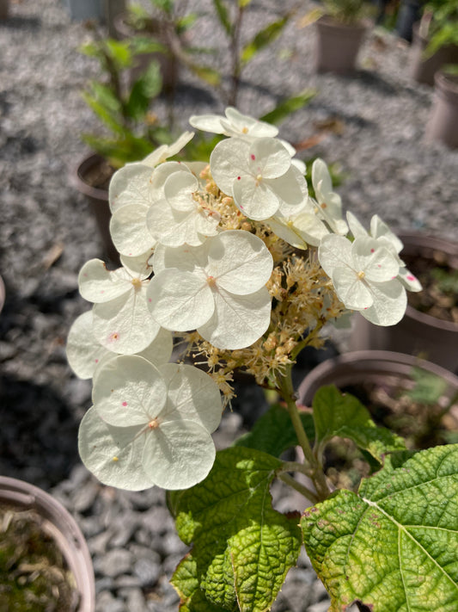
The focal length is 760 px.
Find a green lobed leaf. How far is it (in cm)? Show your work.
Location: (351, 423)
Endpoints: (313, 399), (400, 449)
Size in pixels = sqrt((400 - 313)^2 + (449 - 399)^2) = 100 px
Real size: about 3.6 cm
Distance = focal length * real size / size in pixels = 760 * 3.6 / 100 = 27.4 cm
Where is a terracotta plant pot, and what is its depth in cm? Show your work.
Location: (96, 197)
Endpoints: (86, 157), (113, 262)
Size in pixels = sqrt((113 - 86)^2 + (262 - 157)^2) = 108 px
Real size: about 7.2 cm
Distance = focal length * real size / size in pixels = 760 * 7.2 / 108 = 50.7 cm
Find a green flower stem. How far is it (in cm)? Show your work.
Location: (302, 436)
Endpoints: (282, 376), (325, 498)
Size in pixels = sqrt((325 - 282)^2 + (498 - 376)^2) = 129 px
Real size: about 4.2 cm
Distance = focal length * real size / size in pixels = 760 * 4.2 / 129 = 24.7 cm
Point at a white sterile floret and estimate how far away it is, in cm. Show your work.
Location: (149, 424)
Endpoints: (79, 448), (220, 402)
Size in pixels = sqrt((220 - 79)^2 + (448 - 402)^2) = 148 px
Real size: about 4.1 cm
Distance = focal length * real size / size in pixels = 760 * 4.1 / 148 = 21.1 cm
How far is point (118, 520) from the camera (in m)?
0.372
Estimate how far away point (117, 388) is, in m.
0.209
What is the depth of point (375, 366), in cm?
37.8
